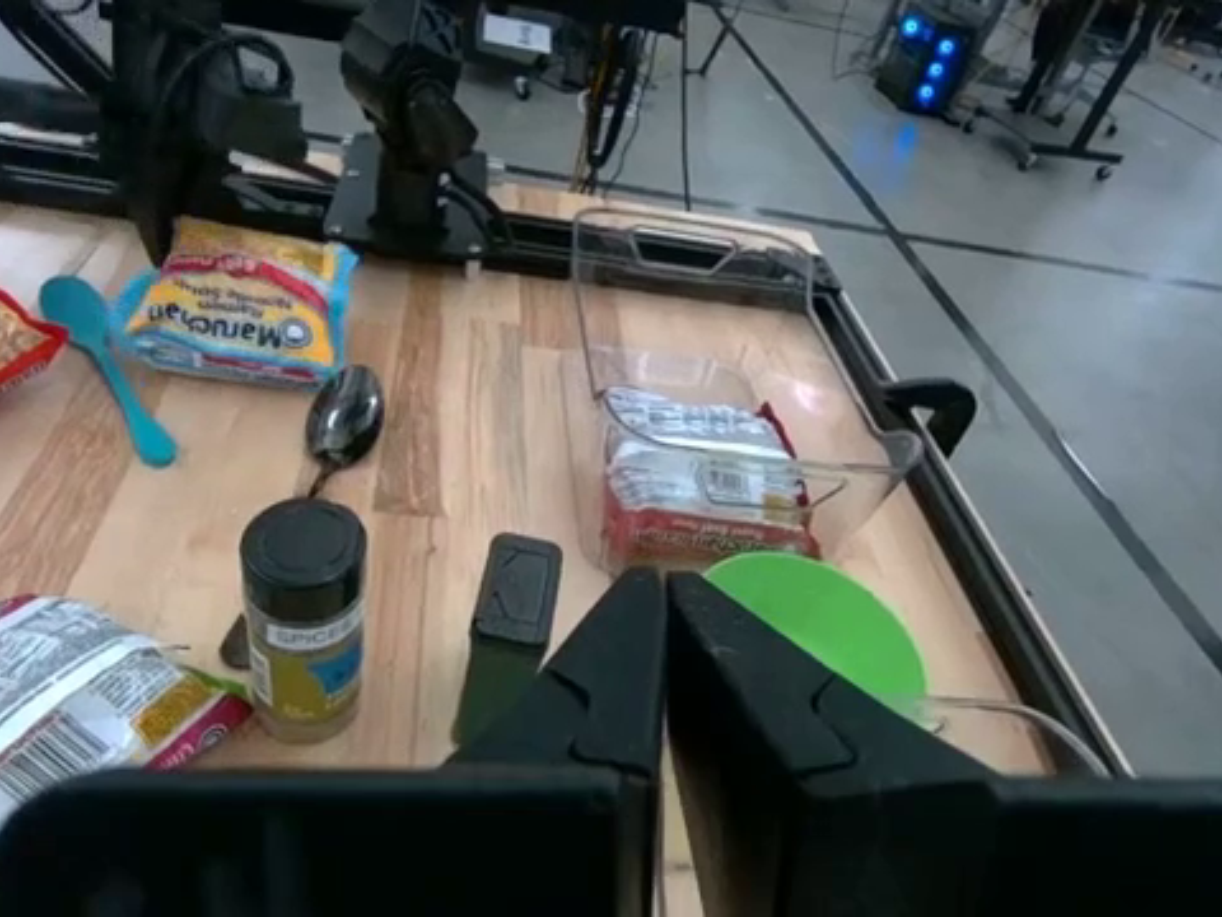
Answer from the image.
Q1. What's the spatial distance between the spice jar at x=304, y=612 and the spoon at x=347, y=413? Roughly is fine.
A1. approx. 21 centimetres

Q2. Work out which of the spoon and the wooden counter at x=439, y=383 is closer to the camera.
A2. the spoon

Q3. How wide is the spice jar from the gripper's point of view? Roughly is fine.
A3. approx. 4 centimetres

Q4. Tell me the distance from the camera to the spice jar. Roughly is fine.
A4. approx. 30 centimetres

